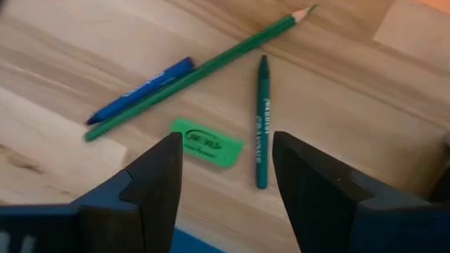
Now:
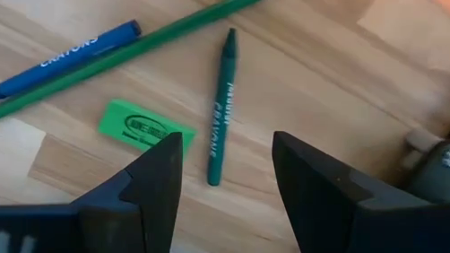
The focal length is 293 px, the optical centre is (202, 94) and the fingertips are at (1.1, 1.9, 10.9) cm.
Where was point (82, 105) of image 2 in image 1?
[153, 124]
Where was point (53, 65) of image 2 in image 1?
[132, 95]
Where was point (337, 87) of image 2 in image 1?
[364, 97]
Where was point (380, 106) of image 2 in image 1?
[412, 112]
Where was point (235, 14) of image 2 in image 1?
[265, 44]
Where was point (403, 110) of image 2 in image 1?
[437, 114]
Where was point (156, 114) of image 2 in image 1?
[210, 129]
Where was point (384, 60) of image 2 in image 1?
[405, 69]
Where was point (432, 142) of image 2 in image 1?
out of view
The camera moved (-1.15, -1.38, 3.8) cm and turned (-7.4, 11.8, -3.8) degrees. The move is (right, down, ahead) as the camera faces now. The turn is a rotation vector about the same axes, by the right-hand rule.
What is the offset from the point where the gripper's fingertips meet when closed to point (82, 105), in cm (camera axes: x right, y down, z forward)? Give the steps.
Match in image 1: (153, 124)
Lens distortion: small
With the camera's turn undone = (153, 124) rotated by (7.4, -11.8, 3.8) degrees = (87, 81)
Disparity in y = 81 - 105 = -24 px
Pixels from centre = 81 - 94 = -13 px
Depth = (focal length · move down - pixels from centre · move ahead) / disparity = (293 · (-1.38) - (-13) · 3.8) / (-24) = (-404.34 - (-49.4)) / (-24) = -354.94 / (-24) = 14.8 cm
Right of the camera = (x - centre x) · depth / focal length = (82 - 202) · 14.8 / 293 = -6.1 cm
Down from the camera = (y - centre y) · depth / focal length = (105 - 94) · 14.8 / 293 = 0.6 cm
From the fingertips = (right, down, depth) - fingertips = (-6.1, 0.6, 14.8) - (1.1, 1.9, 10.9) = (-7.2, -1.3, 3.9) cm
Between the fingers? no
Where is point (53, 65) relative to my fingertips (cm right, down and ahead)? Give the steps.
Match in image 1: (132, 95)
Lens distortion: small
With the camera's turn undone = (132, 95) rotated by (7.4, -11.8, 3.8) degrees = (64, 48)
Disparity in y = 48 - 65 = -17 px
Pixels from centre = 48 - 94 = -46 px
Depth = (focal length · move down - pixels from centre · move ahead) / disparity = (293 · (-1.38) - (-46) · 3.8) / (-17) = (-404.34 - (-174.8)) / (-17) = -229.54 / (-17) = 13.5 cm
Right of the camera = (x - centre x) · depth / focal length = (53 - 202) · 13.5 / 293 = -6.9 cm
Down from the camera = (y - centre y) · depth / focal length = (65 - 94) · 13.5 / 293 = -1.3 cm
From the fingertips = (right, down, depth) - fingertips = (-6.9, -1.3, 13.5) - (1.1, 1.9, 10.9) = (-8.0, -3.2, 2.6) cm
Between the fingers? no
